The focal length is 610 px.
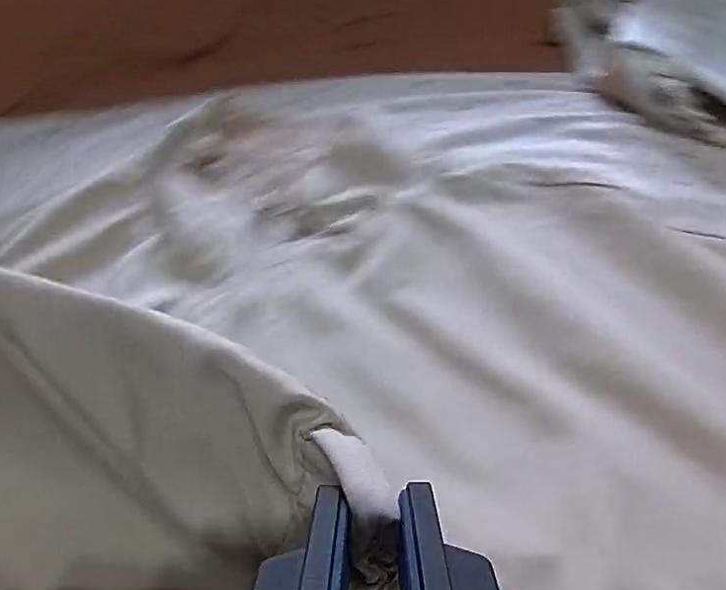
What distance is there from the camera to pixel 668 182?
1.314 feet

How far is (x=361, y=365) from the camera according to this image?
0.928 feet

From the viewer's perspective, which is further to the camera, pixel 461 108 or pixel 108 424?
pixel 461 108

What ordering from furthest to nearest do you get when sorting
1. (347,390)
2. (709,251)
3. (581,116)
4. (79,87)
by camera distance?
(79,87) > (581,116) > (709,251) > (347,390)

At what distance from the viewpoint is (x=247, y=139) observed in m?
0.439

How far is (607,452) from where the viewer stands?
0.238 metres

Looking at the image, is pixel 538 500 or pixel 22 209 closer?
pixel 538 500

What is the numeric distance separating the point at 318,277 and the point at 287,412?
203 mm

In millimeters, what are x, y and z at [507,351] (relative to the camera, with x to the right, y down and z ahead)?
(68, 26, 283)

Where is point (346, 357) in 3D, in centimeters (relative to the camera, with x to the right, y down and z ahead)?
(-0.8, 2.9, 28.7)

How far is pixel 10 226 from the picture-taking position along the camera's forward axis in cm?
37.8

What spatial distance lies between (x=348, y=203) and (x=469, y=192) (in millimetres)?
76

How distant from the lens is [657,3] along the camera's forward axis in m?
0.538

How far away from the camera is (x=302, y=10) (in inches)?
22.15

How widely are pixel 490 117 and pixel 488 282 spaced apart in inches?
8.25

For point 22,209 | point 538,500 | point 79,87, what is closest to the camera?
point 538,500

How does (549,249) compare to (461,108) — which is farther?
(461,108)

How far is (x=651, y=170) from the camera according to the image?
0.413 meters

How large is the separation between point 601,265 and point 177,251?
24.2 centimetres

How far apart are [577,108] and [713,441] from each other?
0.337m

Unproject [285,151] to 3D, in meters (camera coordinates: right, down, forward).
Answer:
(-0.055, -0.104, 0.431)

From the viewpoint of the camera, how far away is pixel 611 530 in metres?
0.211

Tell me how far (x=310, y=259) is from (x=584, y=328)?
151 millimetres
